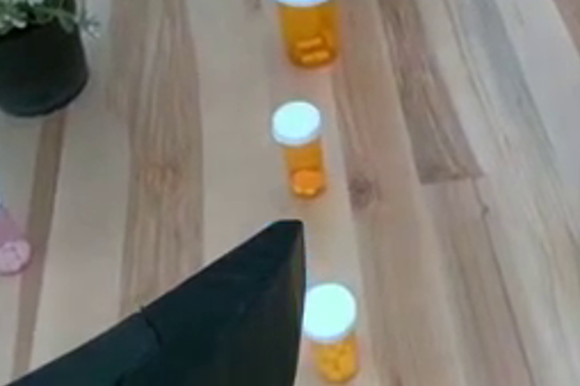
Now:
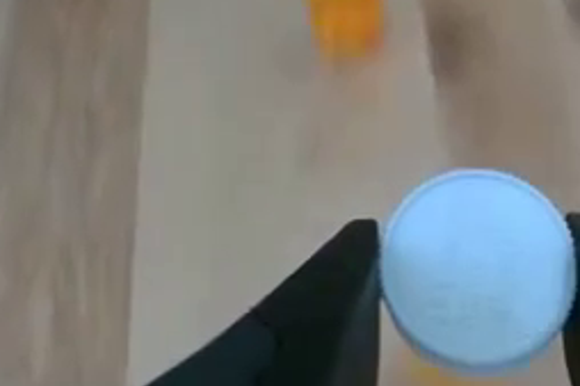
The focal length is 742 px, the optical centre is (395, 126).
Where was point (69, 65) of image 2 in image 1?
[164, 208]
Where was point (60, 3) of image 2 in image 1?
[156, 176]
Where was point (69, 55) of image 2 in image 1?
[163, 203]
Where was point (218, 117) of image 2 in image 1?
[244, 232]
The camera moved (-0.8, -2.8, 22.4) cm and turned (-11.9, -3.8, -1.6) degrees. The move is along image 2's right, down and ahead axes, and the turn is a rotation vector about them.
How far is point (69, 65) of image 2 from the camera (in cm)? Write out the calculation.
In image 1: (164, 208)
Lens distortion: small
With the camera's turn undone = (164, 208) rotated by (11.9, 3.8, 1.6) degrees = (217, 48)
Parallax in x = 217 - 69 = 148 px
Pixels from centre = 217 - 395 = -178 px
Depth = (focal length × move right - pixels from centre × move ahead) / parallax = (742 × (-0.8) - (-178) × 22.4) / 148 = (-593.6 - (-3987.2)) / 148 = 3393.6 / 148 = 22.9 cm
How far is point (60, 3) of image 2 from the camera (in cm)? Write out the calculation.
In image 1: (156, 176)
Lens distortion: small
With the camera's turn undone = (156, 176) rotated by (11.9, 3.8, 1.6) degrees = (208, 16)
Parallax in x = 208 - 60 = 148 px
Pixels from centre = 208 - 395 = -187 px
Depth = (focal length × move right - pixels from centre × move ahead) / parallax = (742 × (-0.8) - (-187) × 22.4) / 148 = (-593.6 - (-4188.8)) / 148 = 3595.2 / 148 = 24.3 cm
